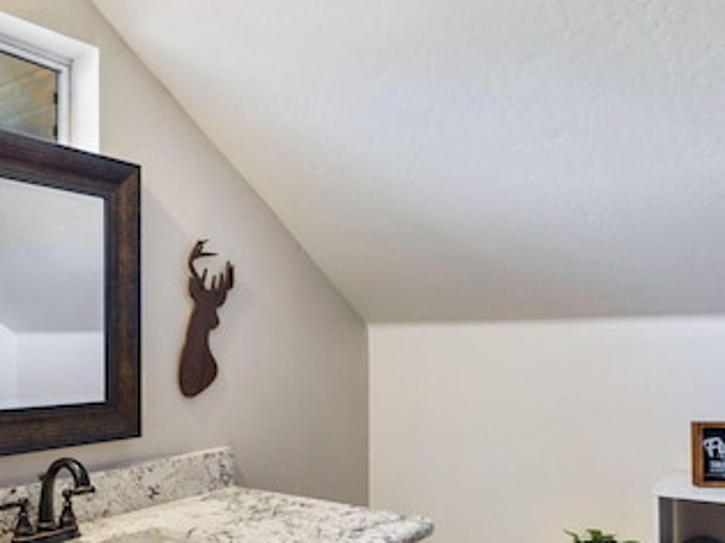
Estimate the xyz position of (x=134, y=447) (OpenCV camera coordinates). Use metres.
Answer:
(-0.55, 0.42, 1.58)

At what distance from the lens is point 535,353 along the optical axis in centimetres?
236

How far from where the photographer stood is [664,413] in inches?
86.1

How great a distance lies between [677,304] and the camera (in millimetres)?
2148

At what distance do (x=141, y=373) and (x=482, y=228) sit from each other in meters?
1.02

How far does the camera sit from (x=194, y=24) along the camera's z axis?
1628 millimetres

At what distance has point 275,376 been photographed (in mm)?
2086

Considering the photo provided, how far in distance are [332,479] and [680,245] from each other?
4.08 ft

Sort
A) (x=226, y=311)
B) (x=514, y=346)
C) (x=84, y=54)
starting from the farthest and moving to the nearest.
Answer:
1. (x=514, y=346)
2. (x=226, y=311)
3. (x=84, y=54)

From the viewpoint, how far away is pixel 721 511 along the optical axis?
6.86 feet

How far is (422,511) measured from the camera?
8.23 ft

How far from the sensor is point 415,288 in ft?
7.74

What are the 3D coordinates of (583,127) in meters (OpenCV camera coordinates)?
(0.47, -0.31, 1.70)

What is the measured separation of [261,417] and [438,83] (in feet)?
3.35

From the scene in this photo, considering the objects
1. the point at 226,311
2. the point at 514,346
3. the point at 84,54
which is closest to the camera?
the point at 84,54

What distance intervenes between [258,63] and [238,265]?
558mm

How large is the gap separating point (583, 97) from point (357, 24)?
0.51 meters

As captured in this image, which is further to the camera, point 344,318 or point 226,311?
point 344,318

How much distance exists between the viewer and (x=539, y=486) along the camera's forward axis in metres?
2.31

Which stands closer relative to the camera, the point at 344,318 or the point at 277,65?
the point at 277,65

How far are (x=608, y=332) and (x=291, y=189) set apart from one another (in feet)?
3.50

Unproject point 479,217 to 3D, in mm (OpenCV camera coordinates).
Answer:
(305, -138, 2007)
